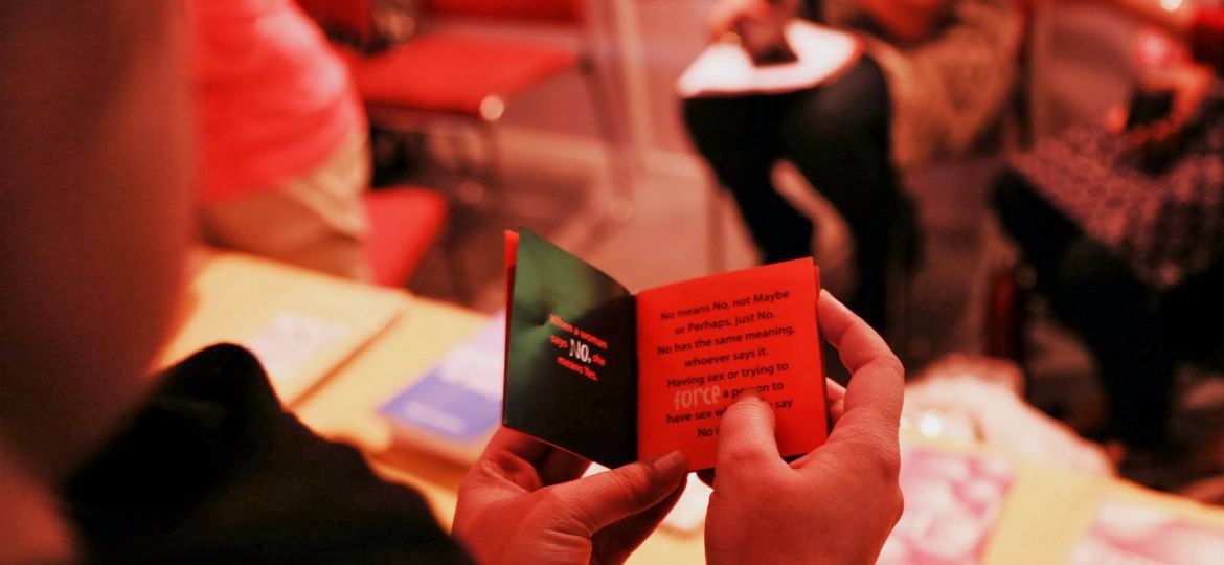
point 89,484 z distance from camera (cm): 51.1
less depth (the red page with text vs point 88,46): point 88,46
camera-nearest of point 86,27 and the small booklet at 657,356: point 86,27
point 562,310 range from camera (cm): 61.1
